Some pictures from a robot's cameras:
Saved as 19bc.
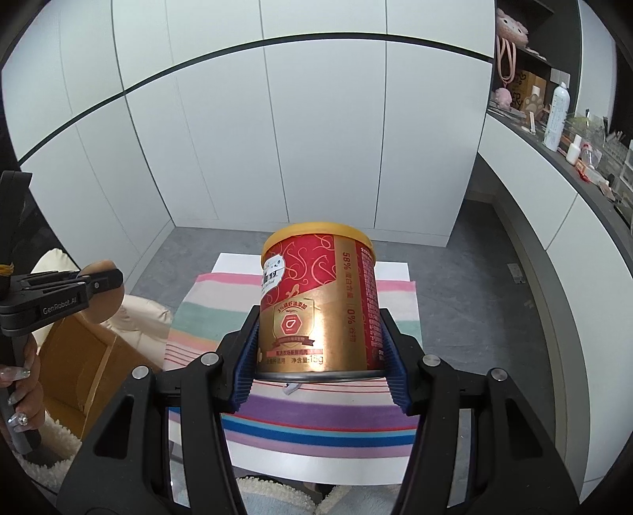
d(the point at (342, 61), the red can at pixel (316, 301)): 38.5 inches
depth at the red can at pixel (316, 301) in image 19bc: 3.4 inches
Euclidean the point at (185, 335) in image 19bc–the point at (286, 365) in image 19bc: 22.0 inches
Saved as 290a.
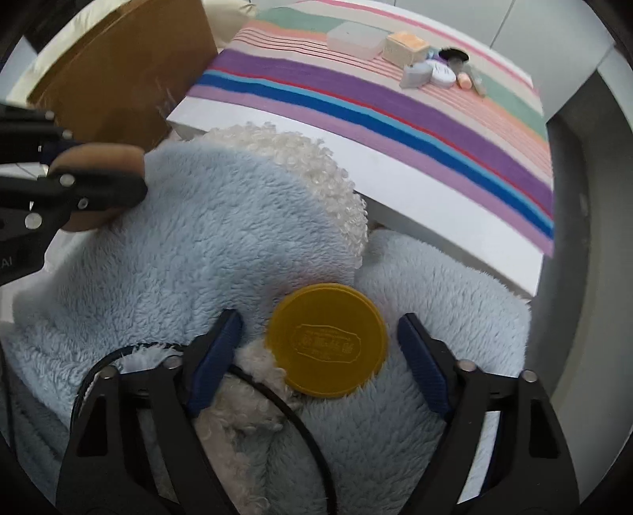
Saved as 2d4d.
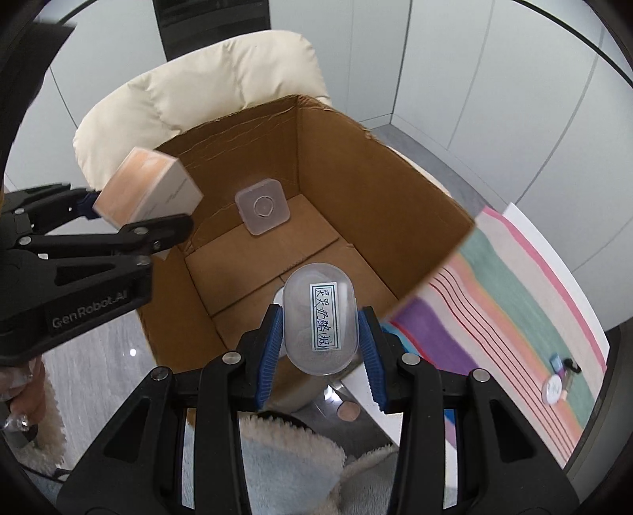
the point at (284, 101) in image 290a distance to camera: 10.5 inches
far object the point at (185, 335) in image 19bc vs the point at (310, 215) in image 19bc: the point at (310, 215) in image 19bc
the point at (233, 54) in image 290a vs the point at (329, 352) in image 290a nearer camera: the point at (329, 352) in image 290a
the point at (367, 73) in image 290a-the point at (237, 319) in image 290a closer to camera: the point at (237, 319) in image 290a
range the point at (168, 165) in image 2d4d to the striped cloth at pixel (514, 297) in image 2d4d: 20.1 inches
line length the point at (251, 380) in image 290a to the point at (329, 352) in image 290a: 1.7 inches
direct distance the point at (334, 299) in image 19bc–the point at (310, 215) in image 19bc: 49.2 inches
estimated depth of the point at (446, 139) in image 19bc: 34.0 inches
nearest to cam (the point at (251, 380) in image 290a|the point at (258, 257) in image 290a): the point at (251, 380) in image 290a
